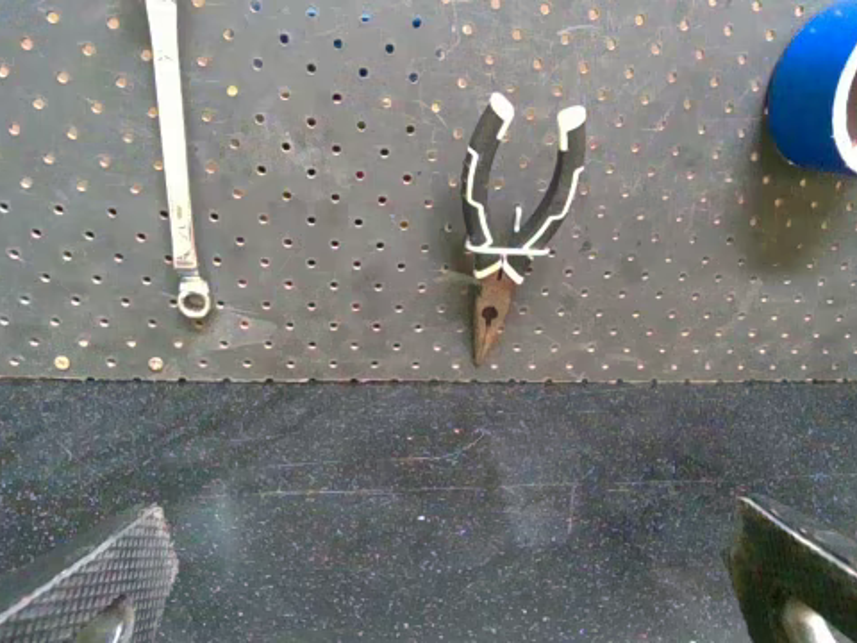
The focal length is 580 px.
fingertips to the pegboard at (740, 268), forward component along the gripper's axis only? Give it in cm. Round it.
About 29cm.

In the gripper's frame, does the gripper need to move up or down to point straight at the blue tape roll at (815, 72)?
Up.

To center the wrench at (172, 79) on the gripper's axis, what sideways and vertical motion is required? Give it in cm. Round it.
14cm left; 6cm up.

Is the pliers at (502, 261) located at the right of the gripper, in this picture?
Yep.

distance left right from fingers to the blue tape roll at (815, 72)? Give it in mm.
179mm right.

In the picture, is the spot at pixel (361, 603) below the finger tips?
Yep.

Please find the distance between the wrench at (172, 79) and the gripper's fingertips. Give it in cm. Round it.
About 27cm.

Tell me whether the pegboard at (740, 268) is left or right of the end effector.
Right.

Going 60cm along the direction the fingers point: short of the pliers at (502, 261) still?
Nope.

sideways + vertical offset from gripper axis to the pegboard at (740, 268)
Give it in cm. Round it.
18cm right; 6cm down.

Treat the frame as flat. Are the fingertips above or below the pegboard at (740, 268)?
Below.

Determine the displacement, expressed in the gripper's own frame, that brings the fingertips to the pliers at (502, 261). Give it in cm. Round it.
2cm right; 4cm down; 23cm forward.

